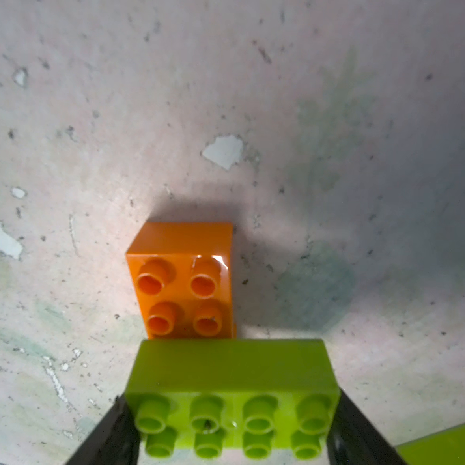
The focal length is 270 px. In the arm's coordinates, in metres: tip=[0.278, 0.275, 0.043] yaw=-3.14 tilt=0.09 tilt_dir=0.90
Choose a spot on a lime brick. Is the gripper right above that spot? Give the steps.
Lime brick: pixel (233, 380)
Where the gripper would land: (227, 396)
Error right in the picture ≈ 0.002 m
Error up in the picture ≈ 0.022 m
Picture right, in the arm's axes = (cos(yaw), sin(yaw)) = (cos(-3.14), sin(-3.14)) = (-1.000, -0.002)
Picture up, in the arm's axes = (-sin(yaw), cos(yaw)) = (0.002, -1.000)
Move = error right * picture right + error up * picture up = 0.002 * (-1.000, -0.002) + 0.022 * (0.002, -1.000) = (-0.002, -0.022) m
Goal = tip + move = (0.278, 0.275) + (-0.002, -0.022) = (0.276, 0.253) m
Length of the move = sqrt((-0.002)^2 + (-0.022)^2) = 0.022 m
Lined up (within 0.02 m)? 0.022 >= 0.02, so no
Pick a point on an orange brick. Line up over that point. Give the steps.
Orange brick: pixel (182, 279)
Where the gripper would land: (227, 396)
Error right in the picture ≈ -0.014 m
Error up in the picture ≈ 0.043 m
Picture right, in the arm's axes = (cos(yaw), sin(yaw)) = (cos(-3.14), sin(-3.14)) = (-1.000, -0.002)
Picture up, in the arm's axes = (-sin(yaw), cos(yaw)) = (0.002, -1.000)
Move = error right * picture right + error up * picture up = -0.014 * (-1.000, -0.002) + 0.043 * (0.002, -1.000) = (0.014, -0.043) m
Goal = tip + move = (0.278, 0.275) + (0.014, -0.043) = (0.292, 0.232) m
Length of the move = sqrt(0.014^2 + (-0.043)^2) = 0.045 m
Lined up already (within 0.02 m)? 0.045 >= 0.02, so no
